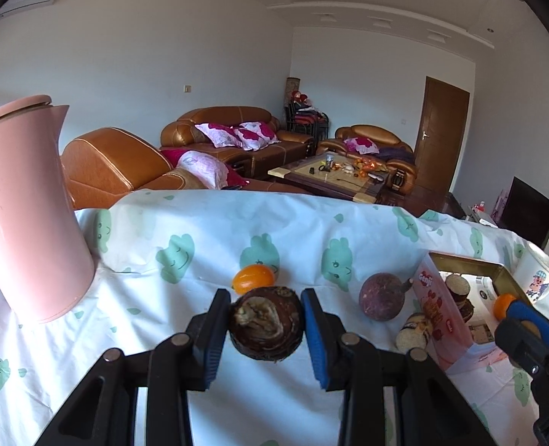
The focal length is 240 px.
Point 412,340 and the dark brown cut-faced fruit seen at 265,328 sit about 5.9 inches from each other.
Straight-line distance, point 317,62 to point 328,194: 143.4 inches.
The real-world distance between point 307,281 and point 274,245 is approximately 2.1 inches.
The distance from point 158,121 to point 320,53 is 132.0 inches.
